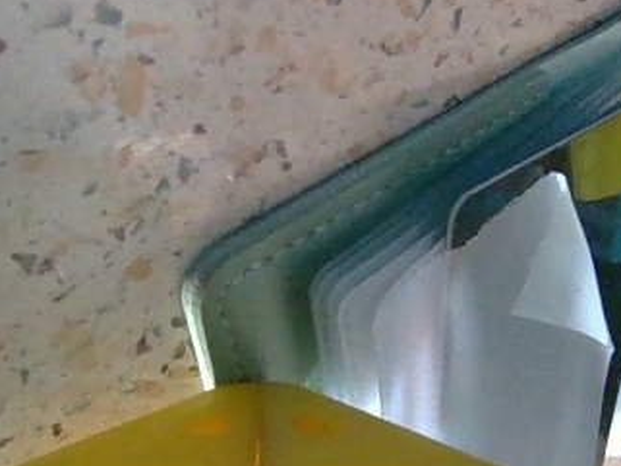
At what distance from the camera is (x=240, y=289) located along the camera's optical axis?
84mm

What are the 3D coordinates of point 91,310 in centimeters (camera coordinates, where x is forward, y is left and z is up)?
(7.6, 2.2, -0.8)

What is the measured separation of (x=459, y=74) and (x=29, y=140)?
5.6 cm

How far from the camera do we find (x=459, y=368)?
0.107 m

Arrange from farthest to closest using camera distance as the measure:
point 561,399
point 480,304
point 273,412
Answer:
point 561,399, point 480,304, point 273,412

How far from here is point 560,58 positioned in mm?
107

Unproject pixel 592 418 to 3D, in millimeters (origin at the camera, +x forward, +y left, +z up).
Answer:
(146, -51, -33)

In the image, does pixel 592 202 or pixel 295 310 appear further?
pixel 592 202

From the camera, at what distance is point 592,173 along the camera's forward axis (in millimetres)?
113

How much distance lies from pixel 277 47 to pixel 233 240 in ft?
0.071

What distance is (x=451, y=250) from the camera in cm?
9.7

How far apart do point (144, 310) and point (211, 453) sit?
1.7 cm

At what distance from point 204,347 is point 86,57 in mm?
37

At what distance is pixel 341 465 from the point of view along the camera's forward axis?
73mm

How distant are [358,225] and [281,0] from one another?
1.15 inches

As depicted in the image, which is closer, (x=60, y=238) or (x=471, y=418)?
(x=60, y=238)

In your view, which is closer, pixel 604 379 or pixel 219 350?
pixel 219 350

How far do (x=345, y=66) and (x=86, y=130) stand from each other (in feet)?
0.102

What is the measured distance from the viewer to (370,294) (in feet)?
0.296

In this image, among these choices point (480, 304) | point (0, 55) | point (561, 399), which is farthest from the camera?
point (561, 399)

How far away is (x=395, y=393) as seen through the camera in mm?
100

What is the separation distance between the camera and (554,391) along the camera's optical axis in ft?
0.424

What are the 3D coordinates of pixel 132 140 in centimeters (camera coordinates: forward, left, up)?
(7.0, 1.7, 0.9)
